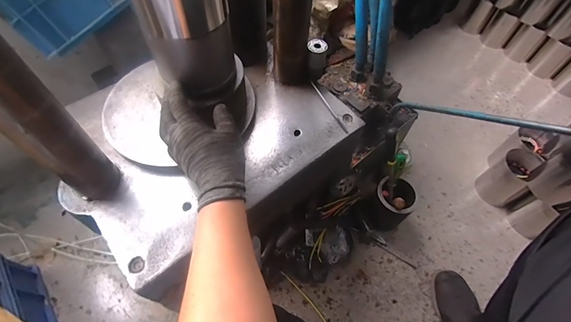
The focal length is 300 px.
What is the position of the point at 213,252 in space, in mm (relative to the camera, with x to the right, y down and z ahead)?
(-80, 101, 340)

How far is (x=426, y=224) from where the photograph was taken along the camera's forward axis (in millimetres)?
926

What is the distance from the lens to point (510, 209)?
3.102 ft

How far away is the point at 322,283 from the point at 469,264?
42.4 centimetres

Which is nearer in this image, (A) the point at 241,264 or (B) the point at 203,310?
(B) the point at 203,310

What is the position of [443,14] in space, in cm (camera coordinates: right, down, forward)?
(75.0, -69.6, 142.8)

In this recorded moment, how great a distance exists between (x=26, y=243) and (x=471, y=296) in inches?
46.84

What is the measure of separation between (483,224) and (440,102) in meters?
0.51

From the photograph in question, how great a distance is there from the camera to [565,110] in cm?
119.5

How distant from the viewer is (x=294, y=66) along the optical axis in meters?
0.58

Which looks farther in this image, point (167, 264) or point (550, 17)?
point (550, 17)

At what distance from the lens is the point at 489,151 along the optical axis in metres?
1.04

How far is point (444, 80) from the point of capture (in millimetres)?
1268

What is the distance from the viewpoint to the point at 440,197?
98.1 centimetres

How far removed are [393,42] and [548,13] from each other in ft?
1.95

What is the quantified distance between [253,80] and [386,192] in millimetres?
471

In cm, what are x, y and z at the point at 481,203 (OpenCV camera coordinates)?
(62.9, 13.7, 97.5)

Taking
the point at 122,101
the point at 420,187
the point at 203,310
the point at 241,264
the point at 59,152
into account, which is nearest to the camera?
the point at 203,310

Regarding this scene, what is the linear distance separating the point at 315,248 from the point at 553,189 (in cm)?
64.7

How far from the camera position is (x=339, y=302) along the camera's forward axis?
31.81 inches

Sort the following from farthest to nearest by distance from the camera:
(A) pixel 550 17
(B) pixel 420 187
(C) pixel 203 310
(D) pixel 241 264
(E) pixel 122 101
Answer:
1. (A) pixel 550 17
2. (B) pixel 420 187
3. (E) pixel 122 101
4. (D) pixel 241 264
5. (C) pixel 203 310

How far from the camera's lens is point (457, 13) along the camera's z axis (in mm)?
1428
